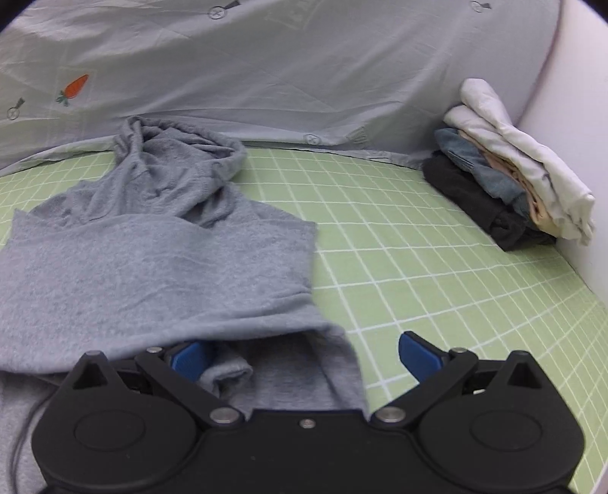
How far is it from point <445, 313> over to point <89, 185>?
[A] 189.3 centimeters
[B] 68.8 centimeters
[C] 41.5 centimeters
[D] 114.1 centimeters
[C] 41.5 centimeters

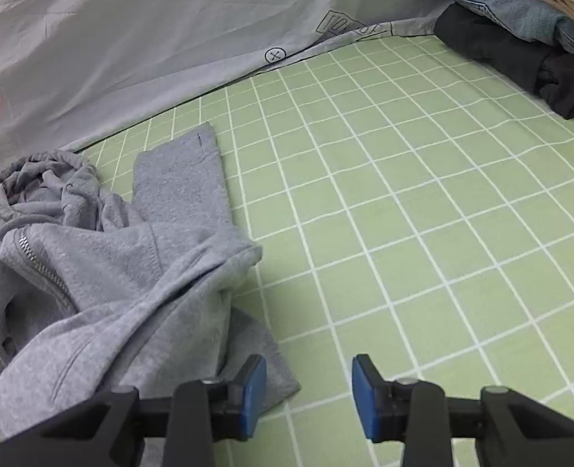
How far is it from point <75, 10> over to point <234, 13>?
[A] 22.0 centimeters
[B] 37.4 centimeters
[A] 22.0 centimeters

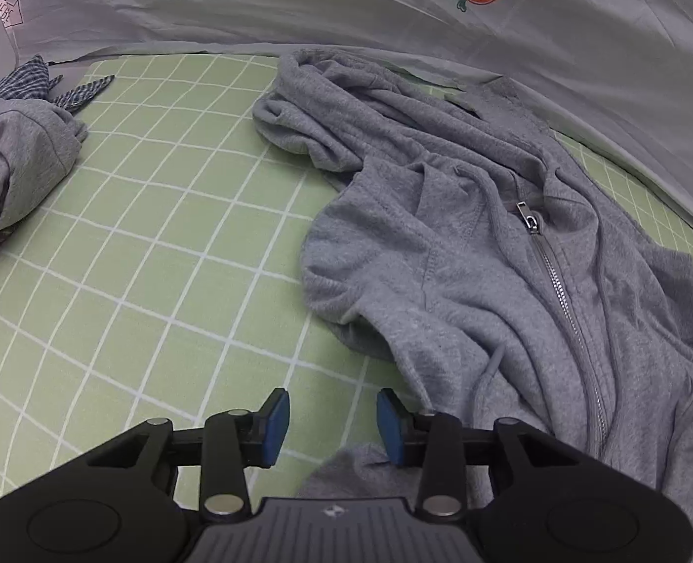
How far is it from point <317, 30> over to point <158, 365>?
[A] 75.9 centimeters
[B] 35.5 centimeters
[B] 35.5 centimeters

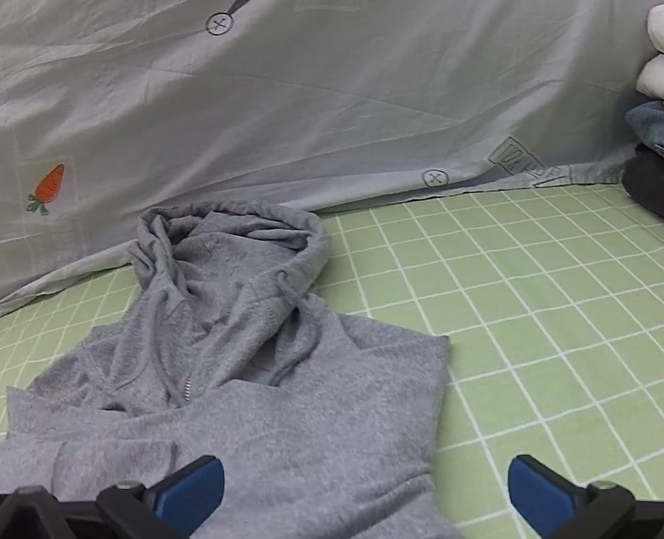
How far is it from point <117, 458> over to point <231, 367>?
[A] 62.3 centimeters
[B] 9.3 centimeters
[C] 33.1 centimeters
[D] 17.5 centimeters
[B] 9.3 centimeters

